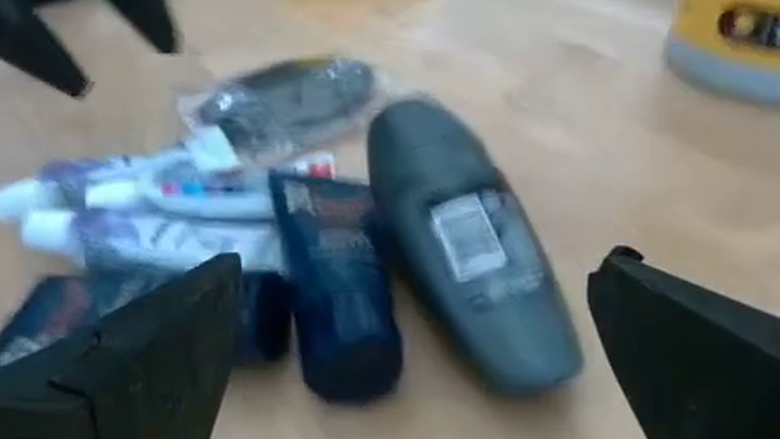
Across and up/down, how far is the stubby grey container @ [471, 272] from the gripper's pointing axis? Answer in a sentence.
Move 2.3 cm right and 2.9 cm down.
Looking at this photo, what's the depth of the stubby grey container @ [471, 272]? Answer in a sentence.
That's 16.7 cm.
